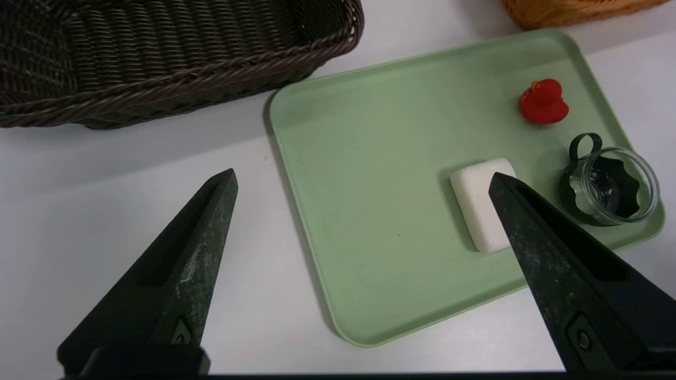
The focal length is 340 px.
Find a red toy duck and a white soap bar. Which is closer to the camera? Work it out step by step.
Red toy duck: pixel (543, 106), depth ≈ 36.5 cm
White soap bar: pixel (470, 180), depth ≈ 33.0 cm
Comparison: 33.0 < 36.5
Closer to the camera: white soap bar
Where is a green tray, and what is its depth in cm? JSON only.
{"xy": [383, 125], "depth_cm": 36.5}
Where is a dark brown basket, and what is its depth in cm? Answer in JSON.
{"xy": [113, 64], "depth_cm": 33.9}
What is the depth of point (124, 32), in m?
0.35
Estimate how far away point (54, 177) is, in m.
0.32
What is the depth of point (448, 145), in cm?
36.7
